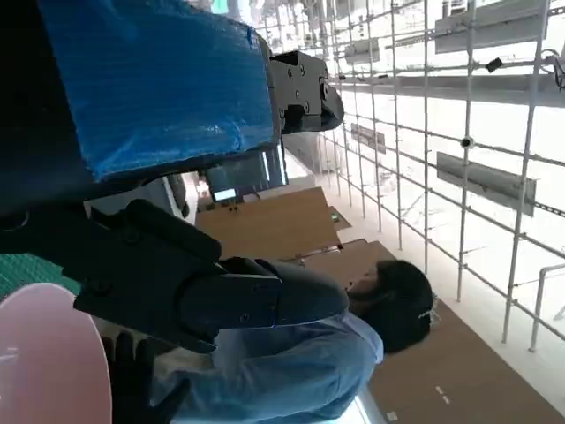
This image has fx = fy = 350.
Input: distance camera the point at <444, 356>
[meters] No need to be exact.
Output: 2.5 m
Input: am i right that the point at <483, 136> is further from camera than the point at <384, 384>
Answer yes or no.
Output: Yes
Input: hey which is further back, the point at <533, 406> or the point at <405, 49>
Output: The point at <405, 49>
